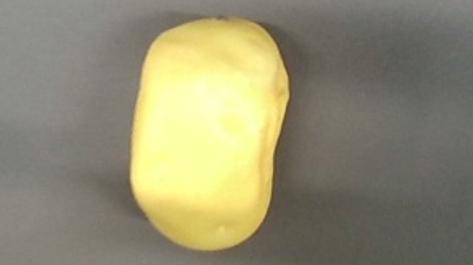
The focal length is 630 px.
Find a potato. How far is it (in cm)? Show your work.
Position in the image: (215, 80)
Opposite edges: (186, 246), (227, 18)
Span in pixels = √((227 − 186)² + (246 − 18)²) = 232 px
Physical span ≈ 8.8 cm
Distance from the camera = focal length × physical span / span in pixels = 630 × 8.8 / 232 = 23.9 cm
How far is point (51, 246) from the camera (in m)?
0.284
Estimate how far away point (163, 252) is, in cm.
28.0
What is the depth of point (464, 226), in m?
0.269
